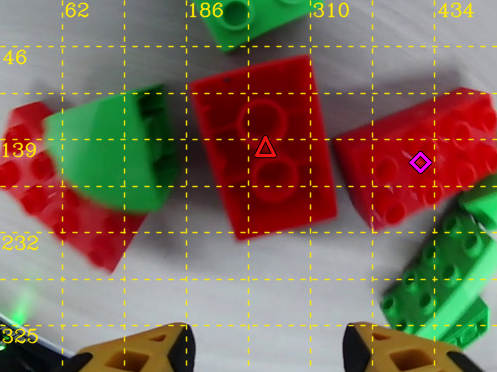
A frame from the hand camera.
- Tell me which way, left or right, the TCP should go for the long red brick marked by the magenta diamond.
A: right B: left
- A
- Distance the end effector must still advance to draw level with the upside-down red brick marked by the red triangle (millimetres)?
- 18 mm
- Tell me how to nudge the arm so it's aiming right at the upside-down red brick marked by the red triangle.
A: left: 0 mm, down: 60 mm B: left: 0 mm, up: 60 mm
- B
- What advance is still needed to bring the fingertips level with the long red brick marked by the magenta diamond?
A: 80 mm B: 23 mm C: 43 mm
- B
